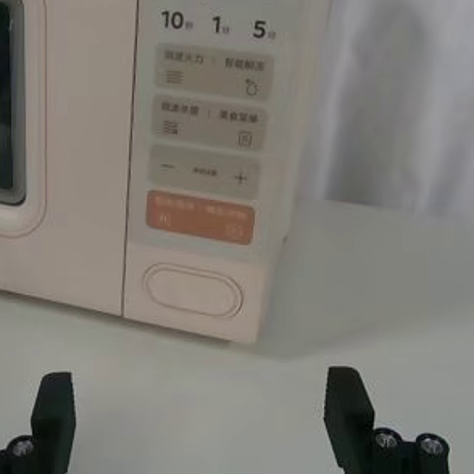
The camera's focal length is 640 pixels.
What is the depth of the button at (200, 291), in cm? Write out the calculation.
Actual span ≈ 5.7 cm
Endpoints: (143, 280), (241, 299)
Apparent span = sqrt((241 - 143)^2 + (299 - 280)^2) = 100 px
Depth = focal length * actual span / apparent span = 640 * 5.7 / 100 = 36.5 cm
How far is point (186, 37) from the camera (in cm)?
30.8
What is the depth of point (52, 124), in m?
0.345
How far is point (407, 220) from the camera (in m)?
0.566
